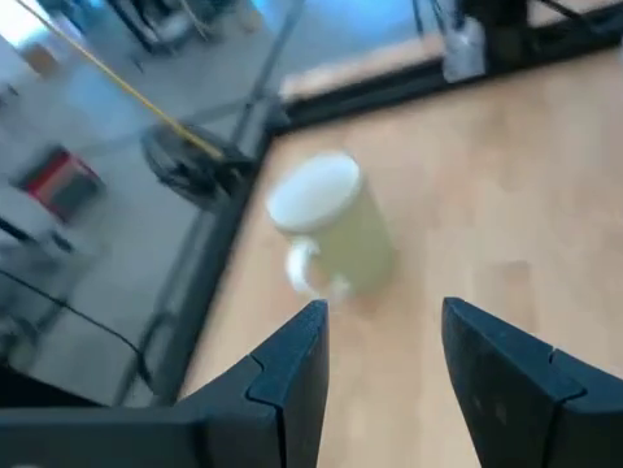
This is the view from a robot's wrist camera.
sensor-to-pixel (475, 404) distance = 84 mm.
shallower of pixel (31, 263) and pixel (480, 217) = Pixel (480, 217).
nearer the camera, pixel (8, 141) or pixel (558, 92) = Pixel (558, 92).
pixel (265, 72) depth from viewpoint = 3041 mm.
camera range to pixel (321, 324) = 90 mm.
